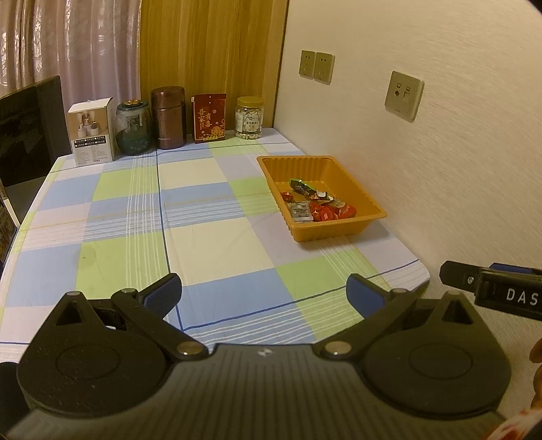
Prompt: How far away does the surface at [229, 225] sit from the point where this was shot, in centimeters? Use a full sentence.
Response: The surface at [229, 225] lies at roughly 49.9 cm from the camera.

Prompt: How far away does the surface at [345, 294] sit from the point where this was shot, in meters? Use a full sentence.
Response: The camera is separated from the surface at [345, 294] by 0.384 m.

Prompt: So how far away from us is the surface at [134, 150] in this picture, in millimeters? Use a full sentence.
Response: Looking through the camera, the surface at [134, 150] is about 704 mm away.

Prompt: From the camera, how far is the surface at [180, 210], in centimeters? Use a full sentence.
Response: The range from the camera to the surface at [180, 210] is 52.3 cm.

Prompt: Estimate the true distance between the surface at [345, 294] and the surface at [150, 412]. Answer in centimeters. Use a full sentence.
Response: The 3D distance between the surface at [345, 294] and the surface at [150, 412] comes to 39.2 cm.

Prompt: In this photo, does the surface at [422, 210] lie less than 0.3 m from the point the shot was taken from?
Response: no

